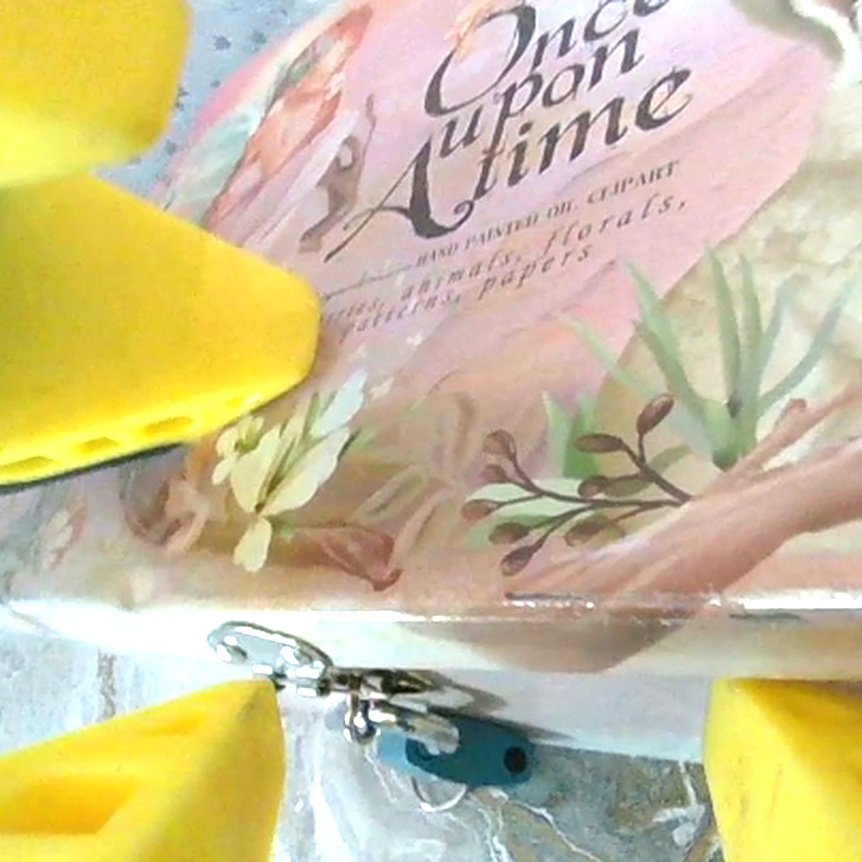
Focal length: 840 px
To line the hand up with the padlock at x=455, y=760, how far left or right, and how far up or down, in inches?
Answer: left by 0.2 inches; down by 1.9 inches
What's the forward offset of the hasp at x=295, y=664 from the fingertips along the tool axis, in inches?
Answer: 0.8 inches
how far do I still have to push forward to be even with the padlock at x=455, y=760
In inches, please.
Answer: 1.4 inches
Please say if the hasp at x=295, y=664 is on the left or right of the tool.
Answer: left
